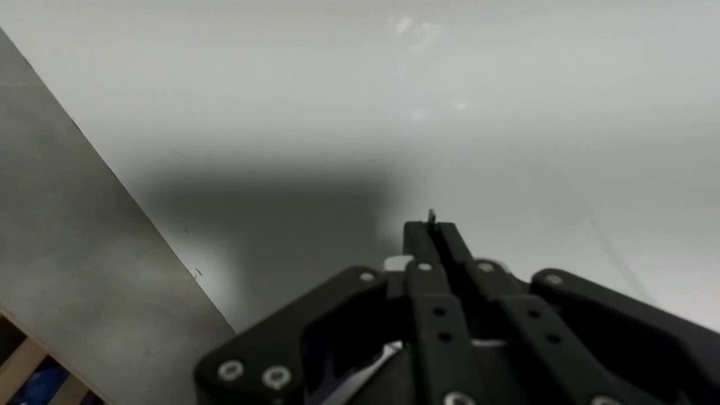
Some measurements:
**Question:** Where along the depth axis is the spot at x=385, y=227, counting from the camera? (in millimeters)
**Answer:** 268 millimeters.

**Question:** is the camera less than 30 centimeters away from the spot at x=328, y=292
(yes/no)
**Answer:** Yes.

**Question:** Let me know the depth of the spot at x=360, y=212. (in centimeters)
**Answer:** 26.0 centimeters.

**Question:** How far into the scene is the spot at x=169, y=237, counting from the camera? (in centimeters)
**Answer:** 26.6 centimeters.

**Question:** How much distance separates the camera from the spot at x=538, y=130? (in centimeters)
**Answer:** 23.4 centimeters.

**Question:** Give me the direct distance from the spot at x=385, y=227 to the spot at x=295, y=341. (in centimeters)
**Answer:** 17.8 centimeters.

